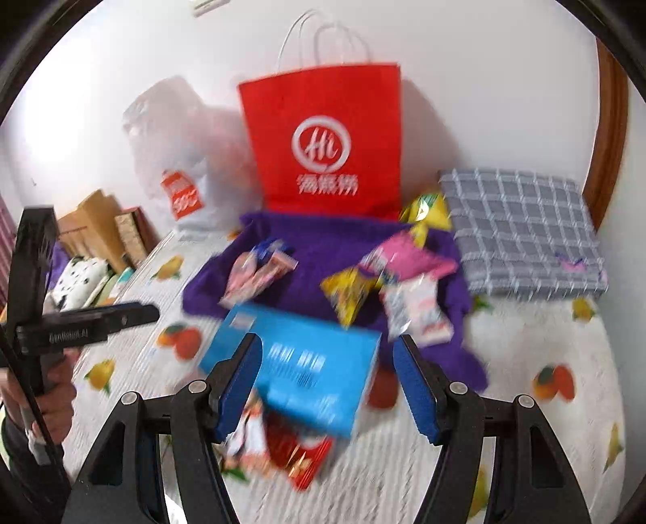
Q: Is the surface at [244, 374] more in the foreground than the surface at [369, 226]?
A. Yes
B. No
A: A. Yes
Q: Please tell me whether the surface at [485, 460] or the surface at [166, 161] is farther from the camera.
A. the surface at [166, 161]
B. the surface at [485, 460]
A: A. the surface at [166, 161]
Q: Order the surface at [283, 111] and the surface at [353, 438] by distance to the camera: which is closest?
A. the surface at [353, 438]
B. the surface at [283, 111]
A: A. the surface at [353, 438]
